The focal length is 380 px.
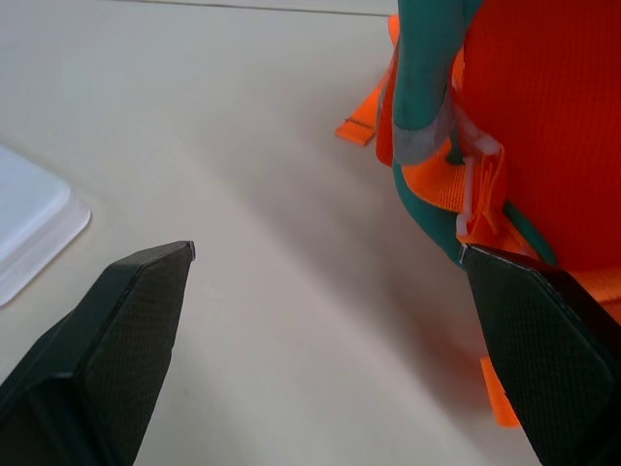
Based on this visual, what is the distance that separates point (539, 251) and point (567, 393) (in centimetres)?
6.7

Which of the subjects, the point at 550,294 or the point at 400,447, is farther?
the point at 400,447

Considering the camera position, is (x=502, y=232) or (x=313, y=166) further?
(x=313, y=166)

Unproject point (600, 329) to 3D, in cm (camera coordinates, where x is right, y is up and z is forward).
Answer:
(4.6, -1.5, 6.0)

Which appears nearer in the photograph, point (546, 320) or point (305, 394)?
point (546, 320)

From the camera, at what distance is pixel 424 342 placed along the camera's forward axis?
0.461ft

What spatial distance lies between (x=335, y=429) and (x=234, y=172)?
12.9 centimetres

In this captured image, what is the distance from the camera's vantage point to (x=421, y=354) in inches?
5.42

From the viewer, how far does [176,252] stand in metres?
0.092

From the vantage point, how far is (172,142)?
0.703 feet

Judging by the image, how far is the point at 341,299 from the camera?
153mm

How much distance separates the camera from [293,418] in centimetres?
12.8

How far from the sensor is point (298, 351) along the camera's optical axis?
14.2cm

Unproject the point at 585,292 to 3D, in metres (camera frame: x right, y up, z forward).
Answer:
(0.050, -0.011, 0.067)

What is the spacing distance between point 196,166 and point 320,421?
139mm

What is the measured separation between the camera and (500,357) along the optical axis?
3.24 inches

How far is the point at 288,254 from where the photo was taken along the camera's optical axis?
6.58 inches

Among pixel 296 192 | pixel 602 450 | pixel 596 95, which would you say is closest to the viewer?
pixel 602 450

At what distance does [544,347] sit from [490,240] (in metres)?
0.060

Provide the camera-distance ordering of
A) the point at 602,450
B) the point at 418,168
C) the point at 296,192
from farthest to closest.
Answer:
the point at 296,192
the point at 418,168
the point at 602,450

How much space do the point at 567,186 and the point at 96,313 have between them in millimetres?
118

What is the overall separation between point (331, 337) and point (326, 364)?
0.034 ft

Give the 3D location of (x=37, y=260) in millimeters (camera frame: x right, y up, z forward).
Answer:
(-116, -12, 164)
